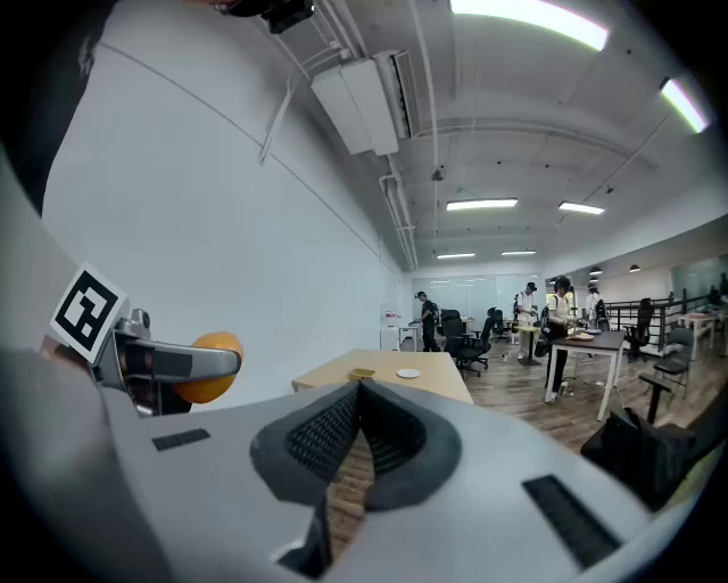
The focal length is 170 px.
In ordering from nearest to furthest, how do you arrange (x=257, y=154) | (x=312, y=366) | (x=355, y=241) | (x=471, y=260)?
(x=257, y=154), (x=312, y=366), (x=355, y=241), (x=471, y=260)

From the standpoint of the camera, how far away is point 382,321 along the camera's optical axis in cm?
283.7

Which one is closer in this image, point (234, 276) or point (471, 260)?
point (234, 276)

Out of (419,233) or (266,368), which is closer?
(266,368)

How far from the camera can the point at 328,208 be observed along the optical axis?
1378mm

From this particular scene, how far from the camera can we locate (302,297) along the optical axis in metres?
1.049

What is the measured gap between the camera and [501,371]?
2278 mm

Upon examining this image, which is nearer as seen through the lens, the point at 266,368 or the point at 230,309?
the point at 230,309

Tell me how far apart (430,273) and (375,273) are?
11.105 ft

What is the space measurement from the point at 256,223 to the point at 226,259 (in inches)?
9.56

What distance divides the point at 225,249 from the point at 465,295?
5898mm

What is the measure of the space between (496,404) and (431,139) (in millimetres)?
3462

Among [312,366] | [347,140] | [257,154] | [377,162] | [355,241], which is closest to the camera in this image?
[257,154]

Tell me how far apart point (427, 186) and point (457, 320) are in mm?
2591

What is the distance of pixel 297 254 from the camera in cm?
101.6

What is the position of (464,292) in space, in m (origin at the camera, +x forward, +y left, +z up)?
(5.062, -3.253, 0.013)

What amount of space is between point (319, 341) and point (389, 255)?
2.989 metres

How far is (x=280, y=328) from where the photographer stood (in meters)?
0.866

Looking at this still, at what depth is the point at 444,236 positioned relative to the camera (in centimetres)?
525.9

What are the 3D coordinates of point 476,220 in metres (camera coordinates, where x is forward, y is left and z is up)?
(4.013, -3.081, 1.977)

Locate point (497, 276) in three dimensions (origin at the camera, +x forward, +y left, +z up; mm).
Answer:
(4789, -4399, 537)

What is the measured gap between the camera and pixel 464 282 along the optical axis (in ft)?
16.671

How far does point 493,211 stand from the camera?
11.303 feet
